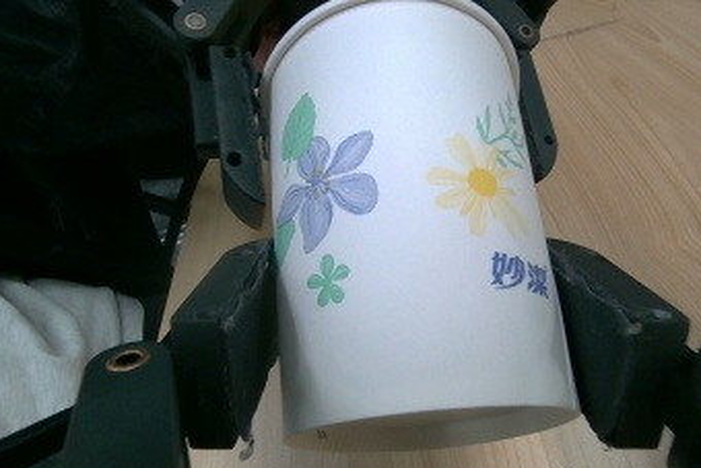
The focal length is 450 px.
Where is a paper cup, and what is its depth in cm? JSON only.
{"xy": [423, 353], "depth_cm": 6.8}
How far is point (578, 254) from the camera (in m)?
0.088
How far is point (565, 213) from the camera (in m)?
0.267
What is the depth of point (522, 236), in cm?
8.0
